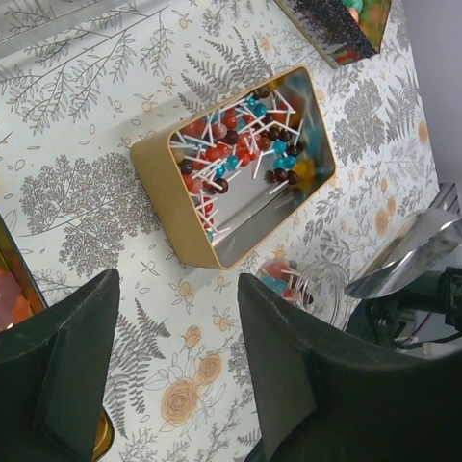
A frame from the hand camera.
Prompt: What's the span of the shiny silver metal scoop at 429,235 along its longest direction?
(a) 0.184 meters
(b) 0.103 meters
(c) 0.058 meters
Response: b

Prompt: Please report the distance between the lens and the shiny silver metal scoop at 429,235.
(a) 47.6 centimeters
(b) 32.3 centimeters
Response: b

